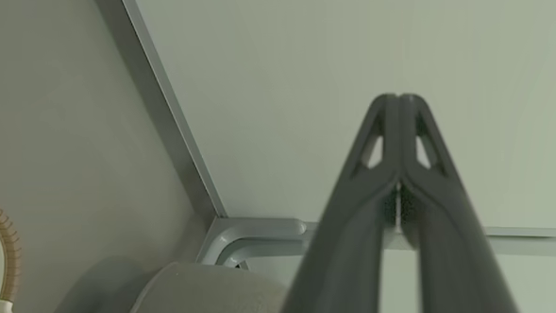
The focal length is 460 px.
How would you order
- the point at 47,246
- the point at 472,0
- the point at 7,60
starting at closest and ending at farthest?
1. the point at 472,0
2. the point at 7,60
3. the point at 47,246

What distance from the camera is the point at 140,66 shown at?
82.8 cm

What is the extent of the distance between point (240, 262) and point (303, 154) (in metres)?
0.326

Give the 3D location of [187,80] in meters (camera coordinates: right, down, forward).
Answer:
(-0.137, -0.119, 0.757)

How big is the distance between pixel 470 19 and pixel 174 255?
0.696 meters

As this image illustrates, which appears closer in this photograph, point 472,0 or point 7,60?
point 472,0

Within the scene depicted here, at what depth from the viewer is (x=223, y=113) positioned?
785mm

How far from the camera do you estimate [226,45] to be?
27.16 inches

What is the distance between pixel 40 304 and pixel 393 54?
56.2 cm

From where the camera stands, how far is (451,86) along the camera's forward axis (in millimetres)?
628

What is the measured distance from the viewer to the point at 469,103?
639 mm

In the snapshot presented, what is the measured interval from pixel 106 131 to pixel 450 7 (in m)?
0.545

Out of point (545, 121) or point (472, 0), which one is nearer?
point (472, 0)

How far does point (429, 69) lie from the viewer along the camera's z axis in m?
0.618

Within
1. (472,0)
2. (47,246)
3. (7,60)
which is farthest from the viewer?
(47,246)

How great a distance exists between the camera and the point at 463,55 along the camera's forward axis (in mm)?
587

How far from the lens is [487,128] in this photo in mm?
659

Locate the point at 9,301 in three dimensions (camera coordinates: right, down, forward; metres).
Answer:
(-0.226, 0.122, 0.471)

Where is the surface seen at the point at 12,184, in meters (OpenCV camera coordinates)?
(-0.310, 0.030, 0.633)

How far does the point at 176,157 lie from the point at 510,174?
0.612 metres

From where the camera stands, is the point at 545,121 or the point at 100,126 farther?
the point at 100,126

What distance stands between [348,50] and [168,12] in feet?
0.856

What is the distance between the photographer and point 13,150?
62.9 cm
